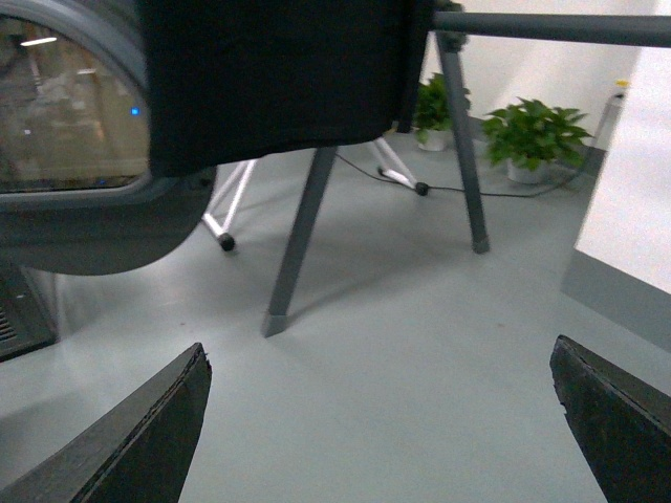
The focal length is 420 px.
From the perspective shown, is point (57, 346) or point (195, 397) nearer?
point (195, 397)

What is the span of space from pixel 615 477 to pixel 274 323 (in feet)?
2.78

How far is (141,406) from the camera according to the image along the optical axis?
0.256 ft

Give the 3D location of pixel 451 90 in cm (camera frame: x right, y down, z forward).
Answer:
(24.5, -35.4, 88.6)

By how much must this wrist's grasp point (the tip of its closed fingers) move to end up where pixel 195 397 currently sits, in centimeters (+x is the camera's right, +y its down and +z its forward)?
(-3.9, 0.8, -1.0)

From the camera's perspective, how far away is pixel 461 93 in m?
0.89

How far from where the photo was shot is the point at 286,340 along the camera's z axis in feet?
2.93

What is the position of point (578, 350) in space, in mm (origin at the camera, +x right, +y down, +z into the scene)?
(53, 21, 90)

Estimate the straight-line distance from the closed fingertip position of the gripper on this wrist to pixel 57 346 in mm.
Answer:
1004

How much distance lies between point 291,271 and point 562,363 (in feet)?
2.51

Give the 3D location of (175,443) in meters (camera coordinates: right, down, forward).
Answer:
(-0.032, 0.037, 0.083)

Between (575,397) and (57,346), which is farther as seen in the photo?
(57,346)

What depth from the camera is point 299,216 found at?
794 mm

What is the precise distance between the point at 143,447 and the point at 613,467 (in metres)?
0.09

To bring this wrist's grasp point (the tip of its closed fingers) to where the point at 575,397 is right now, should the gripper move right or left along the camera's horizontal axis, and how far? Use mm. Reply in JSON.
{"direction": "right", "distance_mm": 44}

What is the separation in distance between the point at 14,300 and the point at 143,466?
3.290 ft

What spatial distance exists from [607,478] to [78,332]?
1045 mm

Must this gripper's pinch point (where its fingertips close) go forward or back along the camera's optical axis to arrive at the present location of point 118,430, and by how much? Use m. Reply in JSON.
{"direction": "back", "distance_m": 0.029}

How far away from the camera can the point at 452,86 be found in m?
0.88

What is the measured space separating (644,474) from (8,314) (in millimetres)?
1066

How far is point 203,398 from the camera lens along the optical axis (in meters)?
0.10

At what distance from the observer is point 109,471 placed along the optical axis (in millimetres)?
63

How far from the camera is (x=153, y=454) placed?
0.07 m

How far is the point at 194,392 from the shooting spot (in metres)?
0.09
